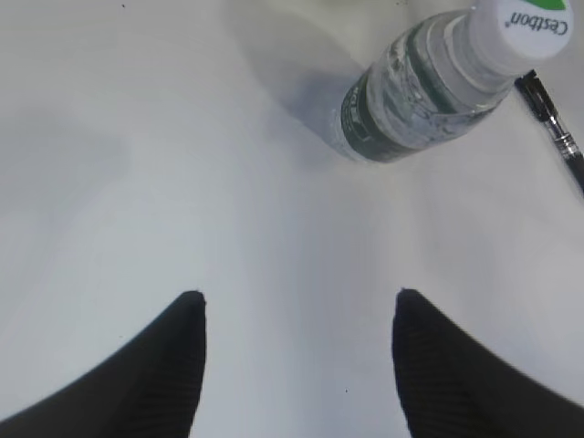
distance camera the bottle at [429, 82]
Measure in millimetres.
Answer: 193 millimeters
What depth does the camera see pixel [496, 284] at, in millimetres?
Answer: 333 millimeters
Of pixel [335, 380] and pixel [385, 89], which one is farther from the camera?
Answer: pixel [335, 380]
